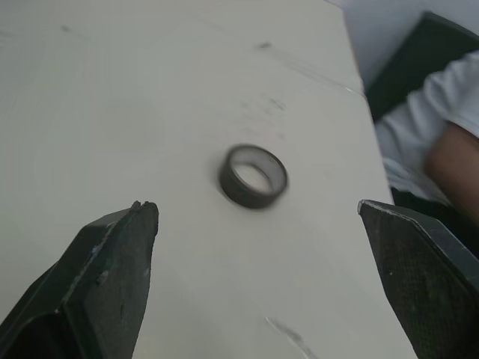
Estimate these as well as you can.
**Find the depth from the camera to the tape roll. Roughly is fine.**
204 millimeters

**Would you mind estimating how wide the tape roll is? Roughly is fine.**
48 millimeters

